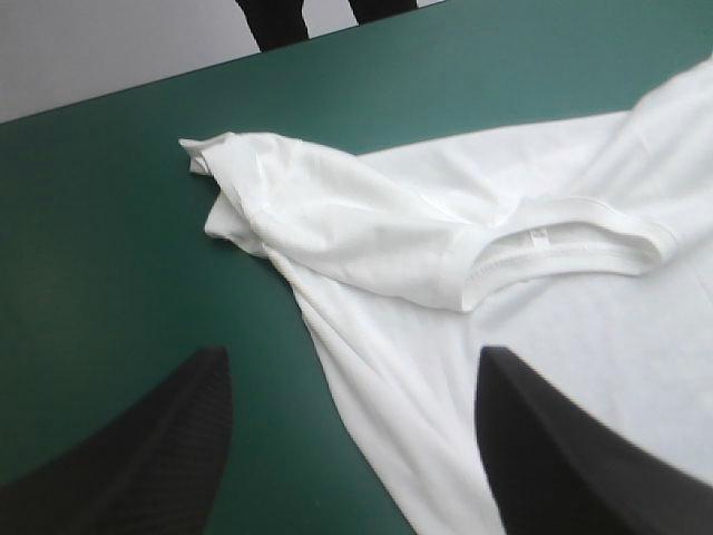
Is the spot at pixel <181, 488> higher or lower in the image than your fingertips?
lower
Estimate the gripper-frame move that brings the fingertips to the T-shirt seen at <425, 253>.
right: 2.6 inches / down: 4.3 inches / forward: 13.4 inches
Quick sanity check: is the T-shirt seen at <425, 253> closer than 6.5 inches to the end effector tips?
no
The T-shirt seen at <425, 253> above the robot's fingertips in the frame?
yes
